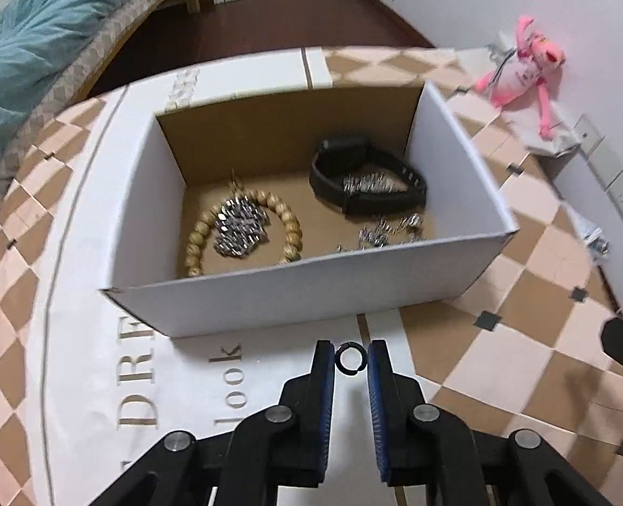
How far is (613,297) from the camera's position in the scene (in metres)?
0.538

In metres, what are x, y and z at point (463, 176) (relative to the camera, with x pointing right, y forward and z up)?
(0.080, 0.159, 0.041)

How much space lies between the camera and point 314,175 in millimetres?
205

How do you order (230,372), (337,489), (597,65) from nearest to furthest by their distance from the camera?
(337,489) < (230,372) < (597,65)

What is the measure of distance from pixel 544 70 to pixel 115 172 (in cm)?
86.3

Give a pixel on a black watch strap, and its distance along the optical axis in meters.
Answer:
[366, 178], 0.230 meters

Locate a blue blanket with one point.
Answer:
(18, 76)

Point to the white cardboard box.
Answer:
(292, 296)

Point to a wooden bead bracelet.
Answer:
(292, 232)

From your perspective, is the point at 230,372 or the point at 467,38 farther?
the point at 467,38

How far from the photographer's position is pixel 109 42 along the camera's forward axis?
0.568 m

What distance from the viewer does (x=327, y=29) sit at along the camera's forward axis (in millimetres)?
1373

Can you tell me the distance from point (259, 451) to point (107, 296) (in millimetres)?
101

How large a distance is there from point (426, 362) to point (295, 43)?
1512mm

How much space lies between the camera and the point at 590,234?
506 mm

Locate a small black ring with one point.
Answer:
(350,358)

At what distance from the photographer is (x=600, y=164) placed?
1.712ft

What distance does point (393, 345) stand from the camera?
0.566 feet

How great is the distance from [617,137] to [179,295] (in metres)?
0.820

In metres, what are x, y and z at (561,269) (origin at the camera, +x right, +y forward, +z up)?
(0.179, 0.189, -0.011)

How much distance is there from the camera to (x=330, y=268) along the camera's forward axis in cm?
12.7

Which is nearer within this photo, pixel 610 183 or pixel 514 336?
pixel 514 336
